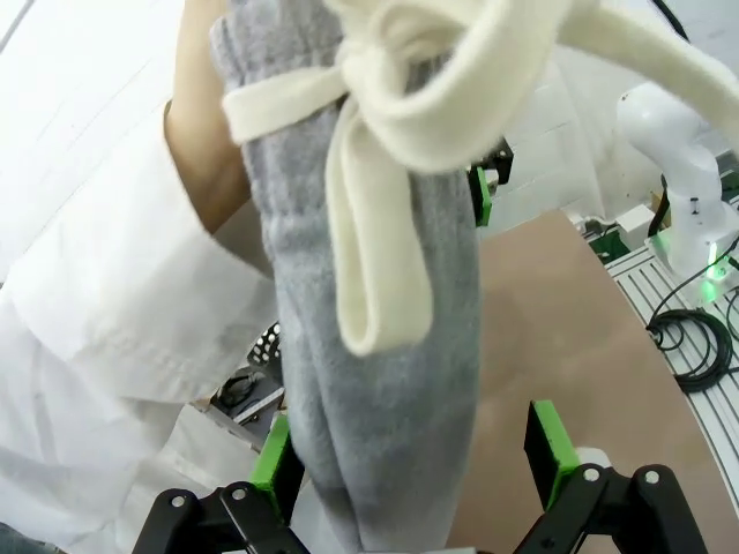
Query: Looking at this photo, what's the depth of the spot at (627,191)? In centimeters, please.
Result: 161.6
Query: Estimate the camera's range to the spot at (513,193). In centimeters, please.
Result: 166.2
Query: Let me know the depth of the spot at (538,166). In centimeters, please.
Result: 159.1
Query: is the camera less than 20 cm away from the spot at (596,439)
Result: no
